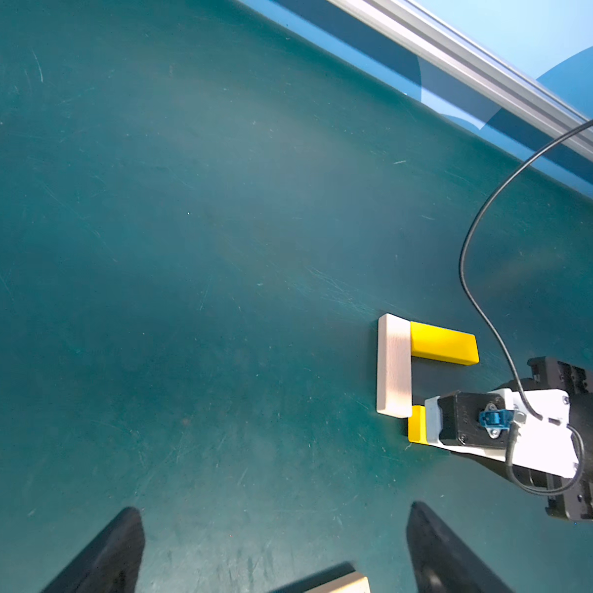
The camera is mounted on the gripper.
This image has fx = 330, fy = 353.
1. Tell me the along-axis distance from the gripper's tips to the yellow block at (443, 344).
20.8 cm
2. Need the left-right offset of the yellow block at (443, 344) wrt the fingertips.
right: 16.2 cm
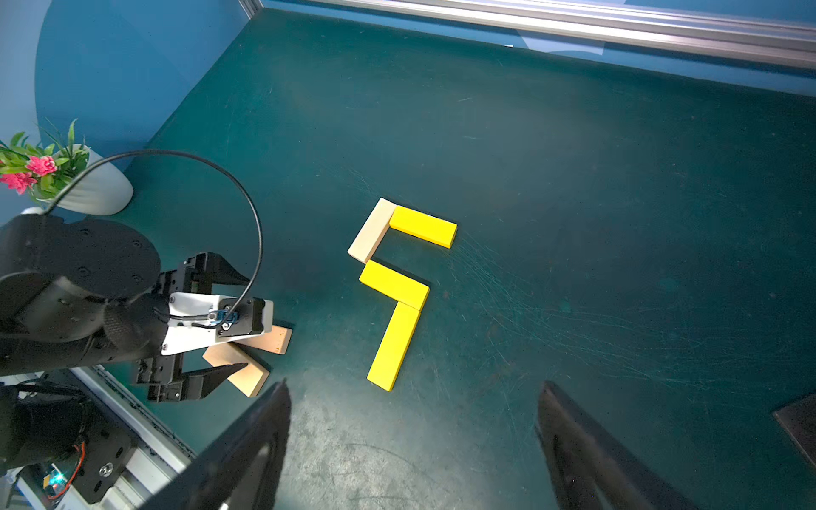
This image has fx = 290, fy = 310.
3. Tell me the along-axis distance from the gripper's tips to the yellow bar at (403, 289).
24.4 cm
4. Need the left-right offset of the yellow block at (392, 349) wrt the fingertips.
left: 2.0 cm
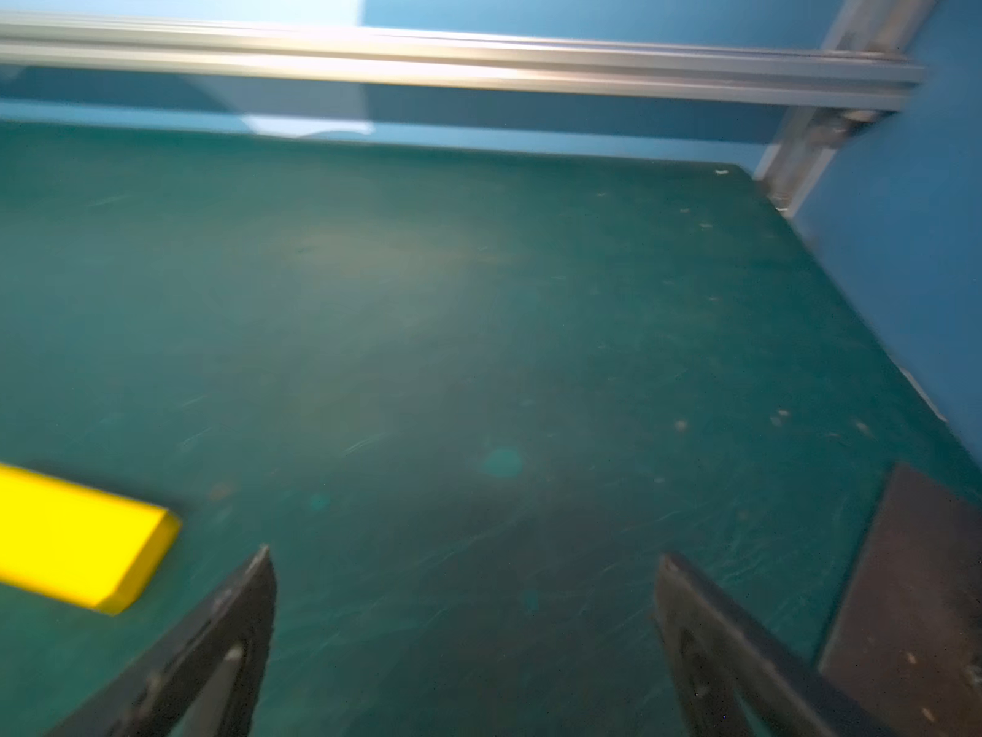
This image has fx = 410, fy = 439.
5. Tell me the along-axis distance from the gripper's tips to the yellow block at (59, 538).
5.4 cm
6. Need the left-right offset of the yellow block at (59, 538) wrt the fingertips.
left: 16.1 cm
